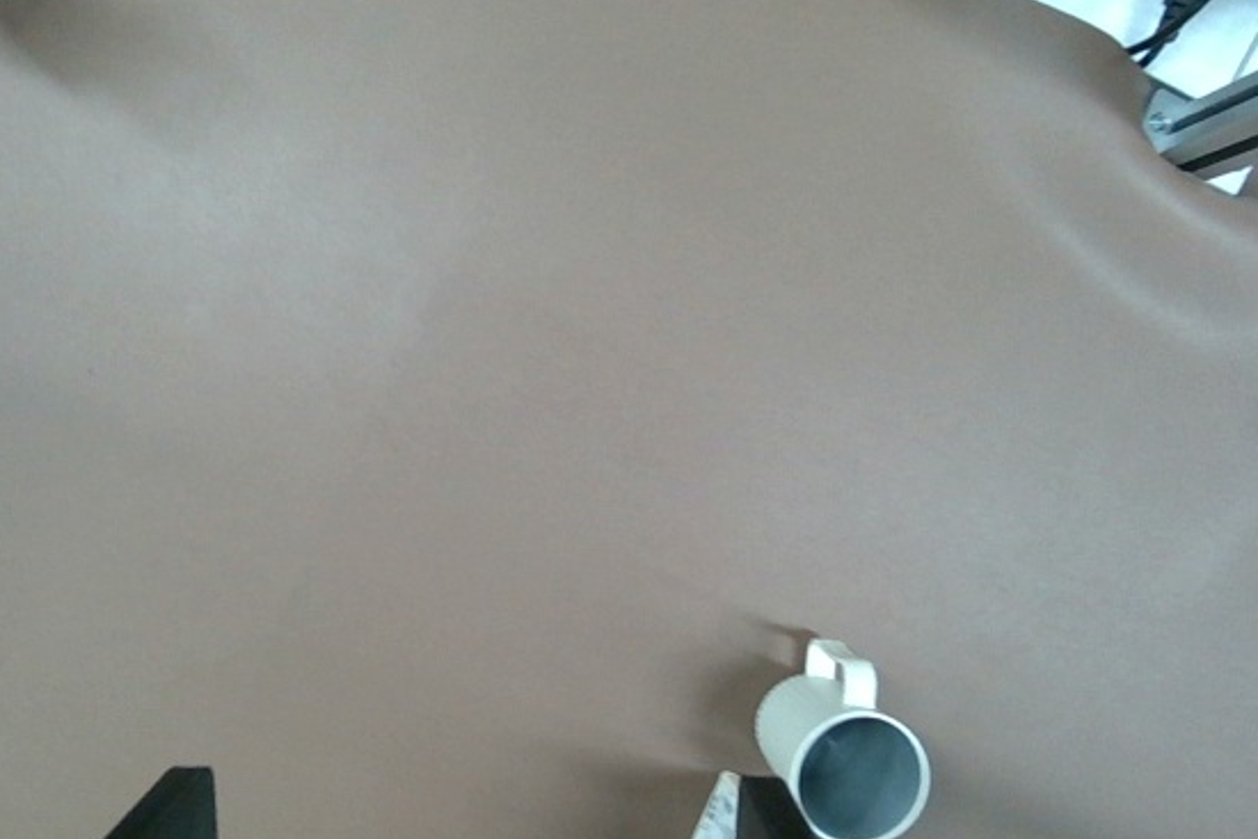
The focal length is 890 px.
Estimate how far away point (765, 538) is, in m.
0.611
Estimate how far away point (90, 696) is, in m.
0.620
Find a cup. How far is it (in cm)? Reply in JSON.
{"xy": [854, 766], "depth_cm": 60.2}
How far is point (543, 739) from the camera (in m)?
0.622
